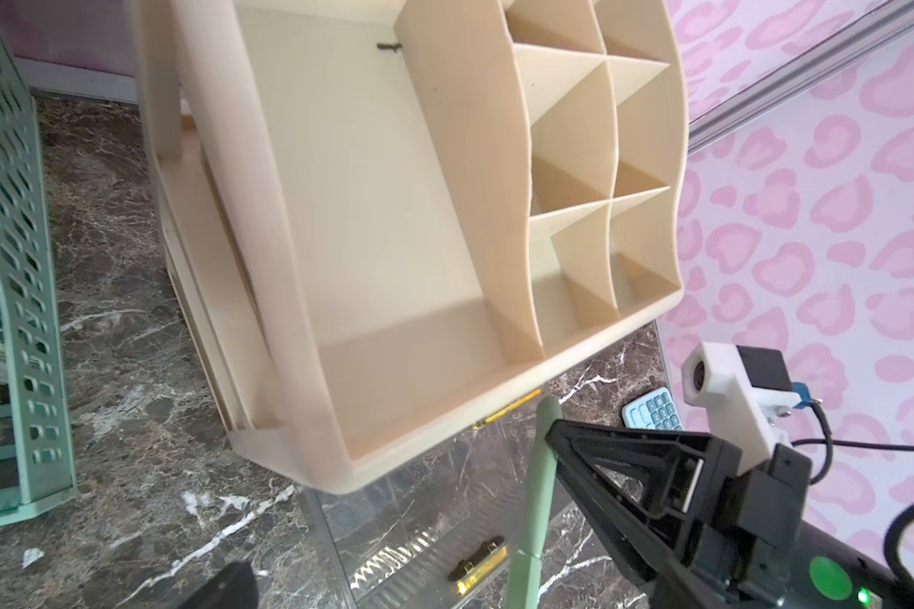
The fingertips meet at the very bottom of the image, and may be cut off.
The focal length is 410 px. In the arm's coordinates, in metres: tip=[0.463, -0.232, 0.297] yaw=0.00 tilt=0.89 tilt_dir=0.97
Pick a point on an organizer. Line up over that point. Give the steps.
Organizer: at (419, 203)
Going straight down, the gripper lands at: (248, 495)
Error right in the image: about 0.013 m
Error up in the image: about 0.118 m
Image right, in the arm's axes = (cos(yaw), sin(yaw)) = (cos(0.00), sin(0.00)) = (1.000, 0.000)
Image up, in the arm's axes = (-sin(yaw), cos(yaw)) = (0.000, 1.000)
Move = error right * image right + error up * image up = 0.013 * (1.000, 0.000) + 0.118 * (0.000, 1.000) = (0.013, 0.118) m
New position = tip + move = (0.463, -0.232) + (0.013, 0.118) = (0.476, -0.114) m
Length of the move = sqrt(0.013^2 + 0.118^2) = 0.119 m
Already lined up (within 0.02 m)? 0.119 >= 0.02, so no
